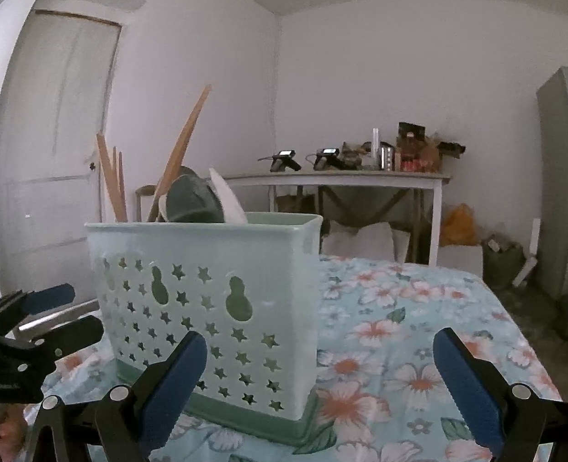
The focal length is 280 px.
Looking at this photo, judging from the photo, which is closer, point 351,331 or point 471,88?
point 351,331

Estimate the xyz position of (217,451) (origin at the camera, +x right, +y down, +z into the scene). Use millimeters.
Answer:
(-48, 136, 134)

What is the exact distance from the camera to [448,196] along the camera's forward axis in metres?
1.952

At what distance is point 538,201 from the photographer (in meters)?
1.545

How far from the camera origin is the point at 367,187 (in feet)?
7.009

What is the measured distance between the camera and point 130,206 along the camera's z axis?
5.468ft

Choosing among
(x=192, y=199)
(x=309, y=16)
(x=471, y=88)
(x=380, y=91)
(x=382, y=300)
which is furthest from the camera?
(x=309, y=16)

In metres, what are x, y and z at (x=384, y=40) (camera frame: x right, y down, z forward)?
(0.863, -1.822, 2.081)

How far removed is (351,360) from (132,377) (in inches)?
8.08

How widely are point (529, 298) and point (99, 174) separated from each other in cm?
310.6

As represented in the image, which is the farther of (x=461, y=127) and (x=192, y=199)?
(x=461, y=127)

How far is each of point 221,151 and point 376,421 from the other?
243.6cm

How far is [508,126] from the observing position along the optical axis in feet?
5.304

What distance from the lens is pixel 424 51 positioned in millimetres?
1903

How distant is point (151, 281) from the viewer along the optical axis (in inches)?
6.45

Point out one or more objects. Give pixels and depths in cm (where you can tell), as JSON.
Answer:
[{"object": "caddy", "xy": [223, 285], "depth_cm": 14.4}, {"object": "white side table", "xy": [337, 180], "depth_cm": 121.0}, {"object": "door", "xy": [58, 139]}]

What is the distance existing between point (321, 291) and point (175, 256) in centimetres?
30.1

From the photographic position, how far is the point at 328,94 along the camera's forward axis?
8.022 ft
